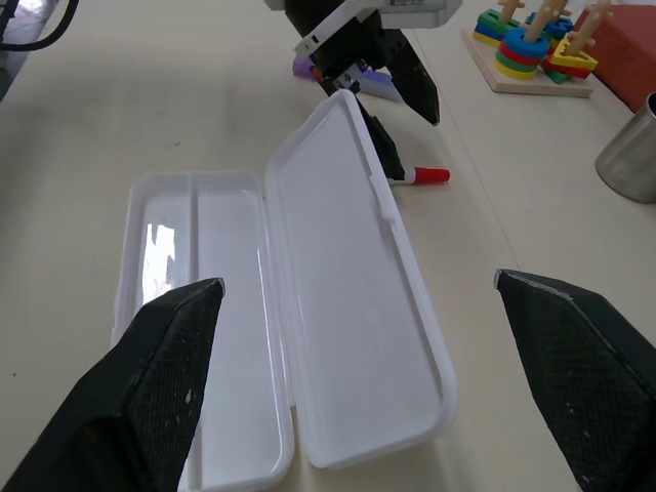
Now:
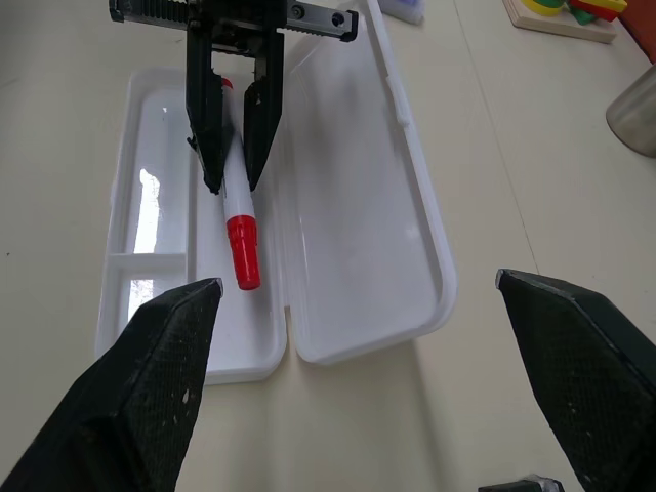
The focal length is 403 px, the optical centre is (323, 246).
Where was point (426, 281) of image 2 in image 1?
[427, 383]
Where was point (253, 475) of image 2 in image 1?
out of view
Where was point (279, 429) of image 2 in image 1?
out of view
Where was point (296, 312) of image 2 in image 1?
[303, 411]
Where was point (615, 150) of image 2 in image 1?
[611, 200]
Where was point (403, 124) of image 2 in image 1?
[389, 221]
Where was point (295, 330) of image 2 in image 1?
[303, 432]
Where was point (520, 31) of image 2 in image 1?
[499, 95]
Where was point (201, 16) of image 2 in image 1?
moved
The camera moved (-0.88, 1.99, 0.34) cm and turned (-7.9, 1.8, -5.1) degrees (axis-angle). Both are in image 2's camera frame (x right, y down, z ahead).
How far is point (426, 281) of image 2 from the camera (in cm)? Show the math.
Match in image 1: (427, 383)
Lens distortion: small
With the camera's turn undone = (427, 383) rotated by (7.9, -1.8, 5.1) degrees = (400, 330)
Disparity in y = 330 - 281 = 49 px
Pixels from centre = 330 - 246 = 84 px
Depth = (focal length * move down - pixels from centre * move ahead) / disparity = (403 * 1.99 - 84 * 0.34) / 49 = (801.97 - 28.56) / 49 = 773.41 / 49 = 15.8 cm
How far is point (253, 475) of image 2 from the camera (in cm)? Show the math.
Match in image 1: out of view, so can't triangulate
Depth ≈ 18.6 cm
